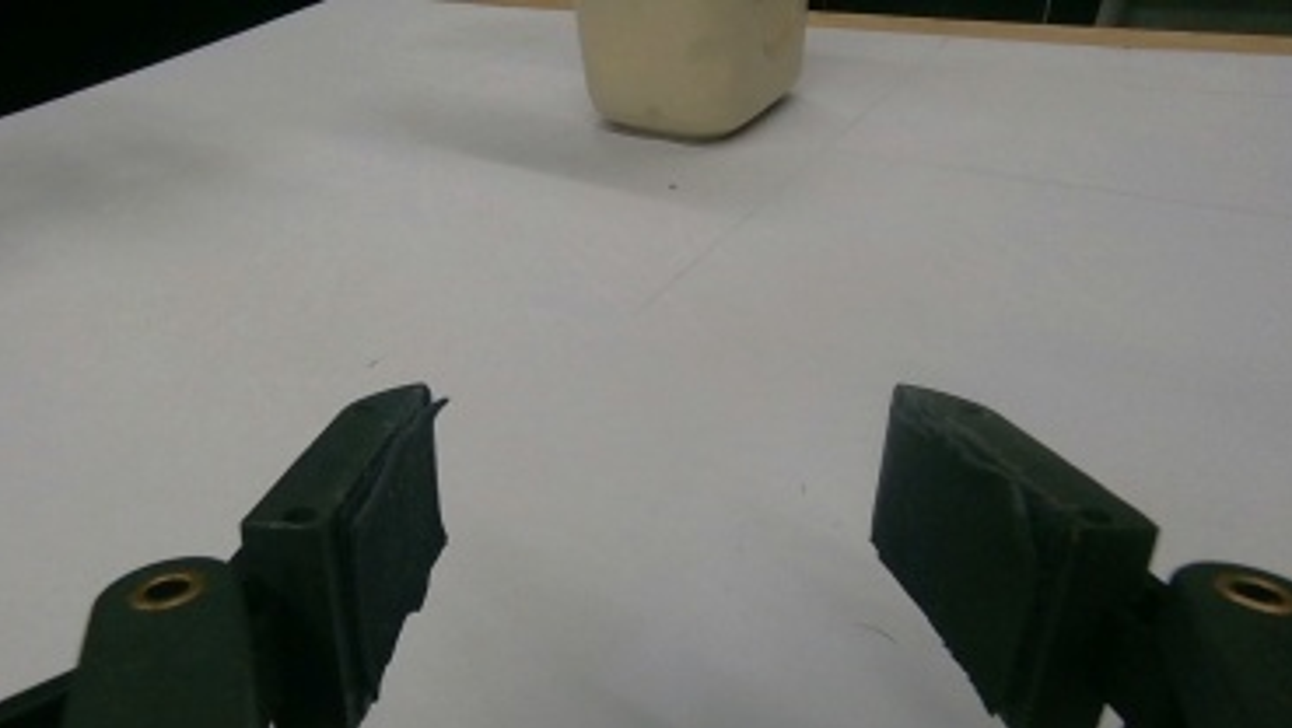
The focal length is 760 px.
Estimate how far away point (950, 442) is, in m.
0.086
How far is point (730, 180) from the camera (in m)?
0.294
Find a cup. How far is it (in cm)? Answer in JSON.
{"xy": [695, 64], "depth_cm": 29.7}
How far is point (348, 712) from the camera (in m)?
0.073
